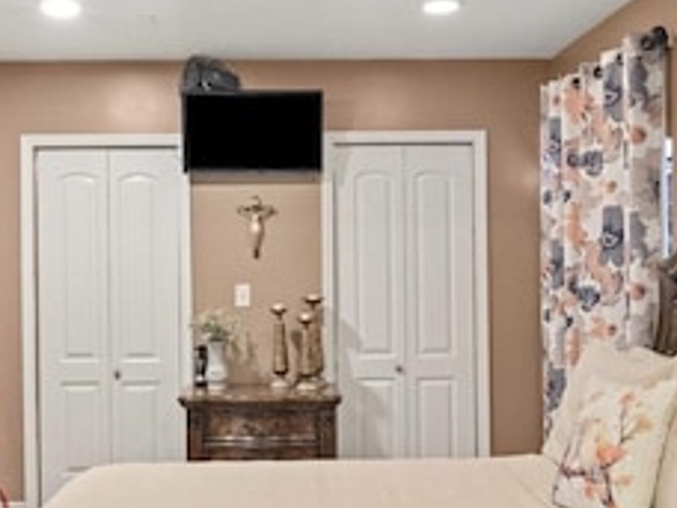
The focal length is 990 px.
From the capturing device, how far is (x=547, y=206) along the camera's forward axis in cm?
490

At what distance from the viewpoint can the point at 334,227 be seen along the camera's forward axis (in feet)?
17.6

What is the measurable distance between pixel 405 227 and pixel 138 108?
1.59 meters

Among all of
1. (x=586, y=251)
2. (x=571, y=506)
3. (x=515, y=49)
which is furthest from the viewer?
(x=515, y=49)

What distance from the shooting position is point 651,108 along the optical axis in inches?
147

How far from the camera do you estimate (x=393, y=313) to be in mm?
5399

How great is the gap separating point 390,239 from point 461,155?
0.60 meters

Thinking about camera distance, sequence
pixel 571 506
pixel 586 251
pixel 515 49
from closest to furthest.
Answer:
pixel 571 506 → pixel 586 251 → pixel 515 49

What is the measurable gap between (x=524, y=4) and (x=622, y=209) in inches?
40.1

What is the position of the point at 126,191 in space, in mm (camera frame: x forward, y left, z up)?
(5324, 1156, 339)

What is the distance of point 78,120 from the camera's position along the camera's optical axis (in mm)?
5285

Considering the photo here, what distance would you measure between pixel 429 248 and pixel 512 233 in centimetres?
46

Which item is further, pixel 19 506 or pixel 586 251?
pixel 19 506

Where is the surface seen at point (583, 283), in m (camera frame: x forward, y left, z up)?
(4.25, -1.04, -0.13)

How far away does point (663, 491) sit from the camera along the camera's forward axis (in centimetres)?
236

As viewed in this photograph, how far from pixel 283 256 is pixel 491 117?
1.36 metres

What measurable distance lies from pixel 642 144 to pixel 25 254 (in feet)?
10.7

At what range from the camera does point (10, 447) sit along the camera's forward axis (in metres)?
5.29

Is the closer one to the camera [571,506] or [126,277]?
[571,506]

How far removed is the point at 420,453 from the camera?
5450 millimetres

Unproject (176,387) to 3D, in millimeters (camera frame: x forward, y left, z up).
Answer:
(5398, 891, -732)

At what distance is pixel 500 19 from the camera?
445cm

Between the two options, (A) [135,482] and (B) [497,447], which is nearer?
(A) [135,482]
